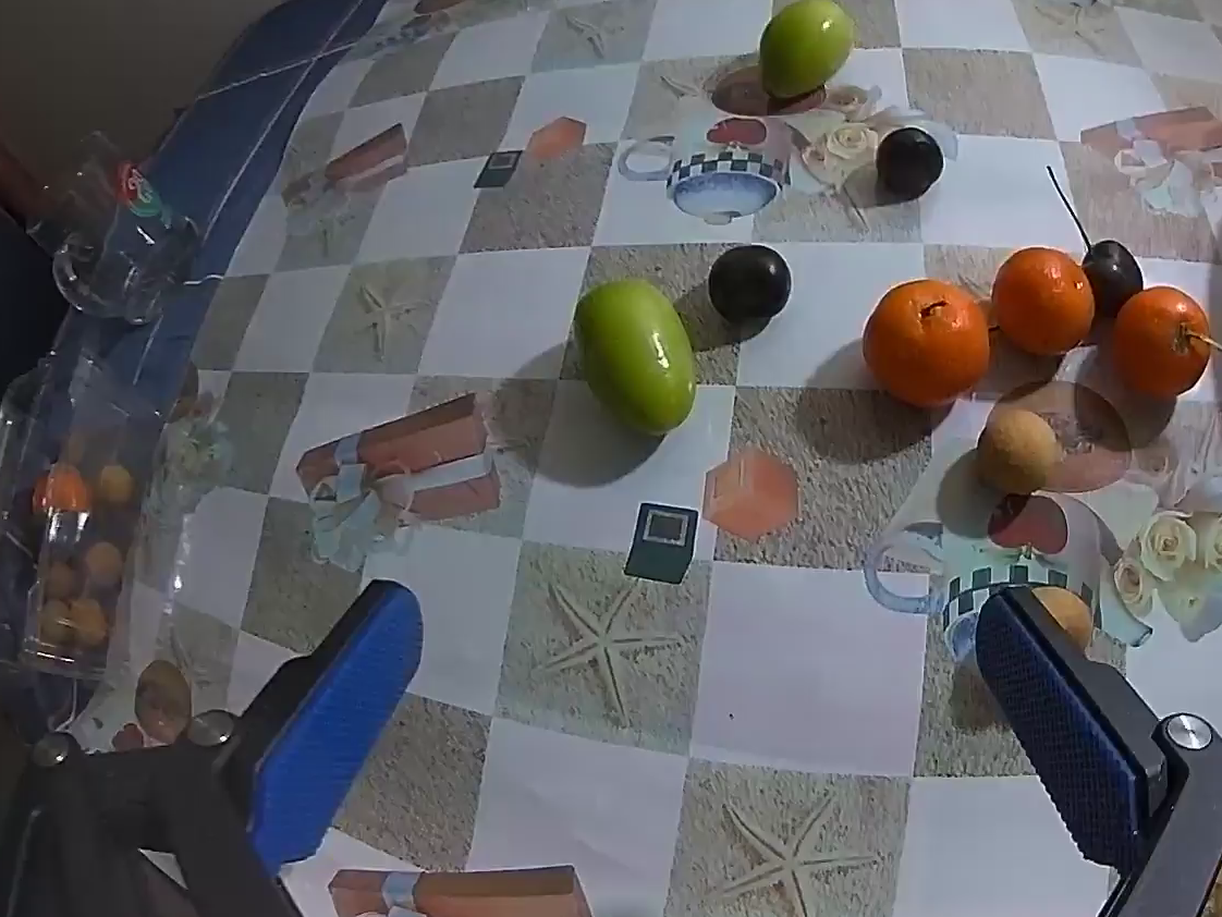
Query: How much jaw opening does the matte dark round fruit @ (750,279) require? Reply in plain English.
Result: From the image, the width of the matte dark round fruit @ (750,279) is estimated at 2.9 cm.
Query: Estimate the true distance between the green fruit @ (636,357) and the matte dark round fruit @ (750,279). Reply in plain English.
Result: The straight-line distance between the green fruit @ (636,357) and the matte dark round fruit @ (750,279) is 5.0 cm.
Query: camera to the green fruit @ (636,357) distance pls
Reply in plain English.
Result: The distance from the camera to the green fruit @ (636,357) is 20.8 cm.
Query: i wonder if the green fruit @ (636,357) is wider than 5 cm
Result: No
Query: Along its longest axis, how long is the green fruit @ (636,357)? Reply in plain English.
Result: At its longest, the green fruit @ (636,357) measures roughly 5.3 cm.
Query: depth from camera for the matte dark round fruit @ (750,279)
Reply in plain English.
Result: Seen from the camera, the matte dark round fruit @ (750,279) lies at a depth of 22.6 cm.
